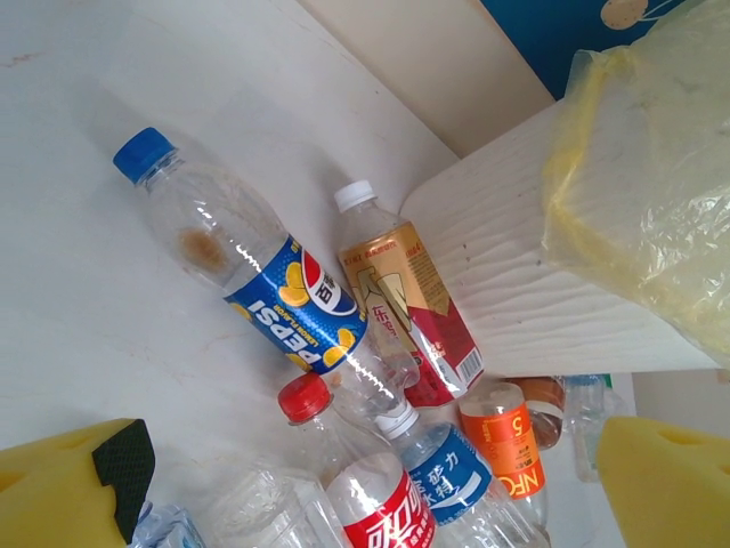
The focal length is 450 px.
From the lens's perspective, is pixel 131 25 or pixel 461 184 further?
pixel 461 184

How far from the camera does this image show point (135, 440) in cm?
8.9

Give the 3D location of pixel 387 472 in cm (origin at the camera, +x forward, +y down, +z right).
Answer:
(27.2, 12.1, 1.3)

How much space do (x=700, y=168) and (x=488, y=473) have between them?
24.0 centimetres

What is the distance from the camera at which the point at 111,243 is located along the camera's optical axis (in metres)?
0.251

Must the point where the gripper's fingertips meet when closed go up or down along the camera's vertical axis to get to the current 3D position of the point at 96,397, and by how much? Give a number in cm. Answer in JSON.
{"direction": "down", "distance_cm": 2.9}

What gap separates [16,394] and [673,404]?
0.921 m

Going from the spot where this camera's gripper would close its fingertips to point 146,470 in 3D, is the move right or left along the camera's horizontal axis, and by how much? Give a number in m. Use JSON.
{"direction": "left", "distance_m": 0.048}

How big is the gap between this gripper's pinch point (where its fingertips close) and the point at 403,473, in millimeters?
209

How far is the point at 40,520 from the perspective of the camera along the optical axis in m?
0.065

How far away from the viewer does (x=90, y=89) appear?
0.266 meters

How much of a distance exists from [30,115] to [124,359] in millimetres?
141

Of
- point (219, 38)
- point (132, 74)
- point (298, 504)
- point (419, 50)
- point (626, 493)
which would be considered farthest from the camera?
point (419, 50)

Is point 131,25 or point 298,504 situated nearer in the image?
point 298,504

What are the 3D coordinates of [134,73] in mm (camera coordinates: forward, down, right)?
(288, -129, -150)

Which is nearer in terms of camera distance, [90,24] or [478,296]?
[90,24]

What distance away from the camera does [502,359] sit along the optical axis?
38.2cm

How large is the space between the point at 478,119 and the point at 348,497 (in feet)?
1.378

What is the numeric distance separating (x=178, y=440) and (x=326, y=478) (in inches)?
3.51

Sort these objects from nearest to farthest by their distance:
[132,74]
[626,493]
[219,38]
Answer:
[626,493], [132,74], [219,38]

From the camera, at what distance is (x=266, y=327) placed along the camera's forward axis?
267 mm

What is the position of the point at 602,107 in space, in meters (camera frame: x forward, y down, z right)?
(0.291, -0.108, 0.155)

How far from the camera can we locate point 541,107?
0.487m

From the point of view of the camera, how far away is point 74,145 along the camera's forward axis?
0.251 meters

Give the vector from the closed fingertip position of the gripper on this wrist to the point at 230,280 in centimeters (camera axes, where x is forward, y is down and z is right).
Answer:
(16.0, -3.1, -7.8)

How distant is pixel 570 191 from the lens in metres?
0.283
